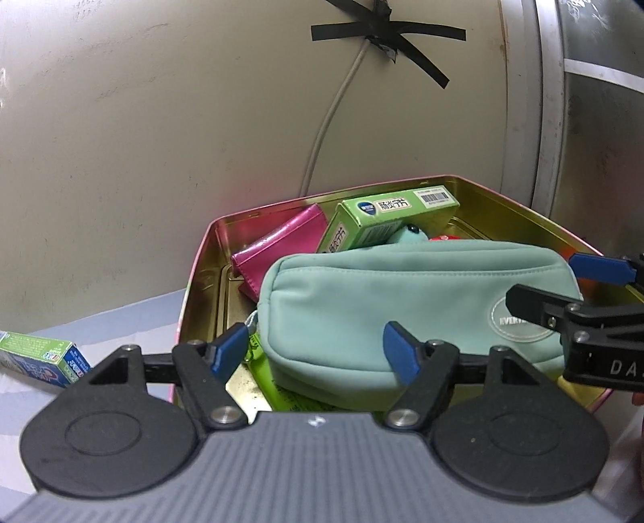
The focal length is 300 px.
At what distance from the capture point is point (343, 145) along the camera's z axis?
12.50 inches

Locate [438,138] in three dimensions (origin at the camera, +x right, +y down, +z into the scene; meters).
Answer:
(0.159, -0.171, 0.349)

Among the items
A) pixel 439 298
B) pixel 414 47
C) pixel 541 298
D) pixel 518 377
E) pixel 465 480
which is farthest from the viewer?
pixel 414 47

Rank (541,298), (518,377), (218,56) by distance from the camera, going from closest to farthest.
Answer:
(518,377) → (541,298) → (218,56)

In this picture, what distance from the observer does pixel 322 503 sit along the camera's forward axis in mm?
40

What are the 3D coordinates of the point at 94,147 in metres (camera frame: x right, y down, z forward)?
(-0.233, -0.126, 0.229)

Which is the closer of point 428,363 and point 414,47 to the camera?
point 428,363

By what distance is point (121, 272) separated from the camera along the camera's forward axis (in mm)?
293

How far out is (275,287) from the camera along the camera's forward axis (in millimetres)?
154

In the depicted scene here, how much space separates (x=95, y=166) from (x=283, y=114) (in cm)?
20.9

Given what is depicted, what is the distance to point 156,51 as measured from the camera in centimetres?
21.0

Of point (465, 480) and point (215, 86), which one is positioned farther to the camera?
point (215, 86)

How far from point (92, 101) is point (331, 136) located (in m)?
0.269

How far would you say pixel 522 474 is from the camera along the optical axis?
3.7 centimetres

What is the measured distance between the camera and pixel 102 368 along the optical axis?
2.99 inches

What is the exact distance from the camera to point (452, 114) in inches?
13.37

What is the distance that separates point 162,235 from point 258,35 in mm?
238

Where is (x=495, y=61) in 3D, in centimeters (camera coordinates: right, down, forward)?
(27.3, -31.8, 31.8)

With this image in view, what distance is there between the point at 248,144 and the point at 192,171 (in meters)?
0.064

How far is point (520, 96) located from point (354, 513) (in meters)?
0.539

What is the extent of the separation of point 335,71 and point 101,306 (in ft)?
1.274

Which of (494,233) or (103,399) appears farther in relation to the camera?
(494,233)

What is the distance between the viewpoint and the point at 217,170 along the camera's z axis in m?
0.287
